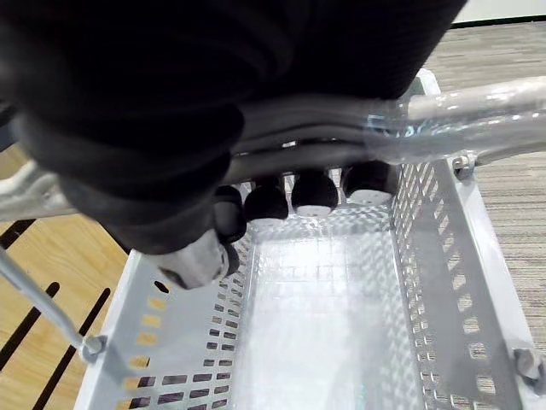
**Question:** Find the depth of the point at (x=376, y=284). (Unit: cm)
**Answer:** 33.3

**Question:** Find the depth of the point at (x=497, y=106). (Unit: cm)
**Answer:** 7.2

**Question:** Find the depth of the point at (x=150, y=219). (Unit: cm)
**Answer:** 6.5

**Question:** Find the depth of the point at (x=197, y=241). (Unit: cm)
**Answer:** 7.9

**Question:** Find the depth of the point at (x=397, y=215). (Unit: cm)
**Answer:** 32.1

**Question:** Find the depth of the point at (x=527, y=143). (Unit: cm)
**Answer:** 7.7

